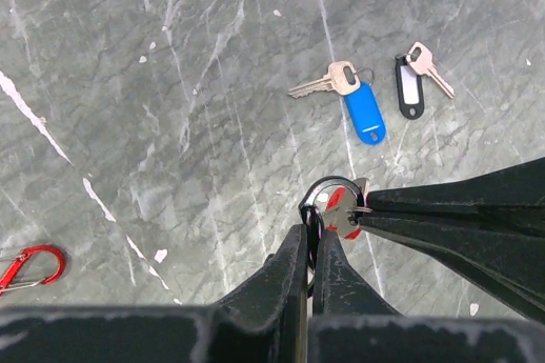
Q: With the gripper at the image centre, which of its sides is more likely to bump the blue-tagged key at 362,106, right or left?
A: right
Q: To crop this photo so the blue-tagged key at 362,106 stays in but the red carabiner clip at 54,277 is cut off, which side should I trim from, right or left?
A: left
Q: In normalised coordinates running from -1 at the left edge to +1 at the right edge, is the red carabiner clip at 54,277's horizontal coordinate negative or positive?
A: negative
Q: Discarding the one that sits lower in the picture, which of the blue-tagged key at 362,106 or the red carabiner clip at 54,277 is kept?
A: the blue-tagged key
